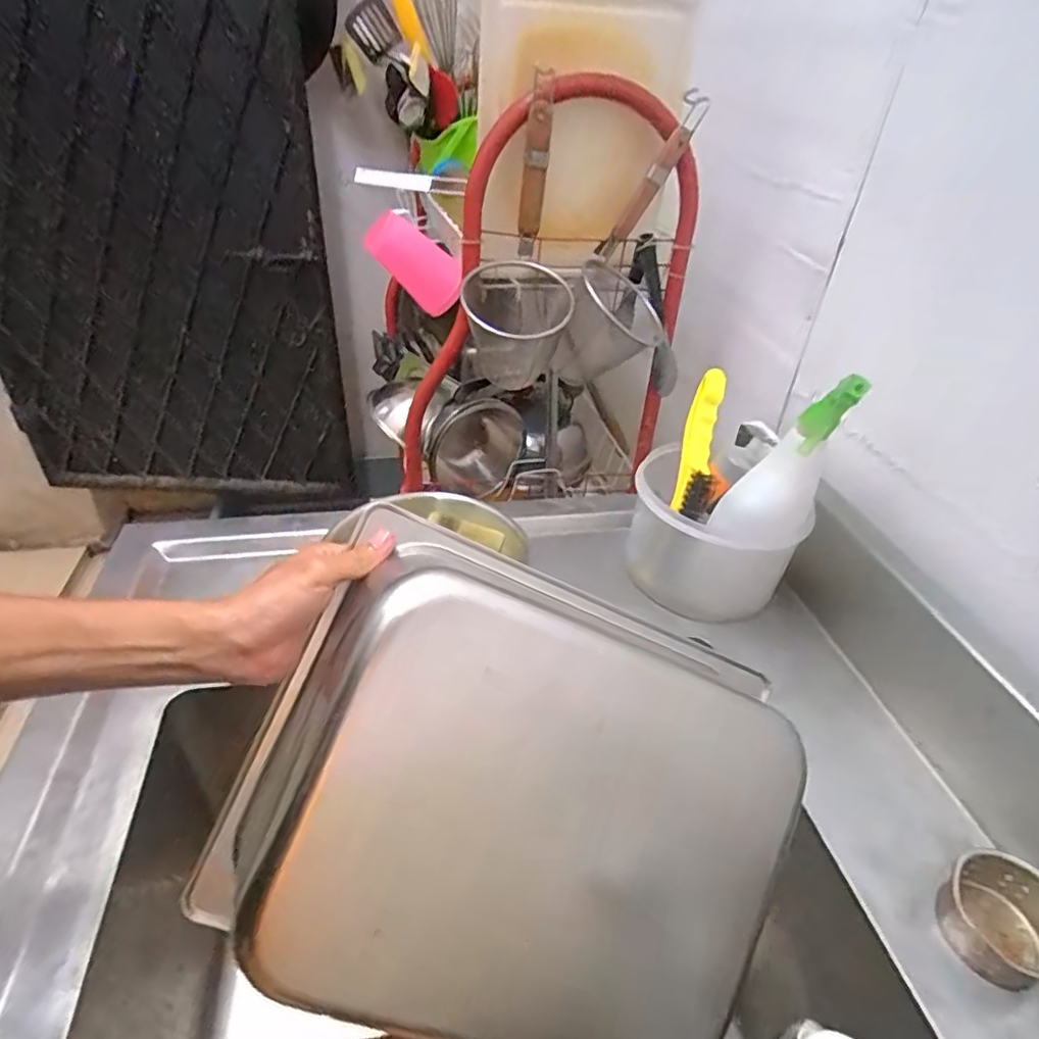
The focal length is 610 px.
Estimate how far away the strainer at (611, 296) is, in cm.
76.5
